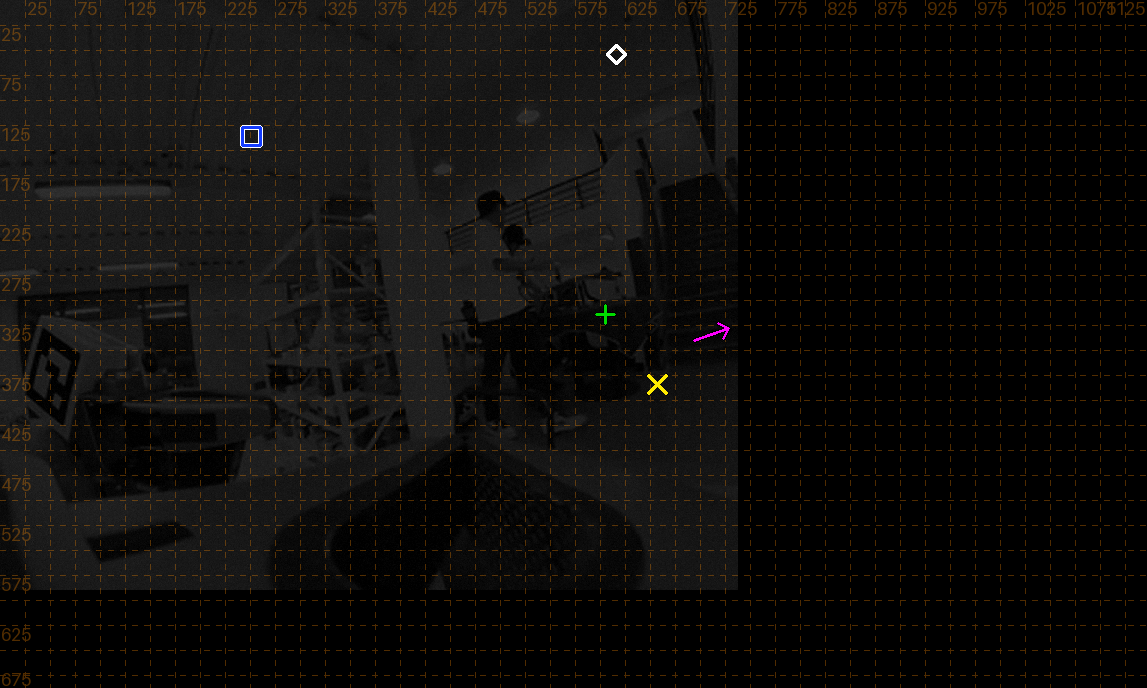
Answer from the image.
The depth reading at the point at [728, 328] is 1.56 meters.
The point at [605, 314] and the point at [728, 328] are 1.60 meters apart.
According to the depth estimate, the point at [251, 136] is 2.55 meters from the camera.
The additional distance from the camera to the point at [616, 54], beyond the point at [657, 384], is 1.96 meters.
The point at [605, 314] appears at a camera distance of 1.66 meters.
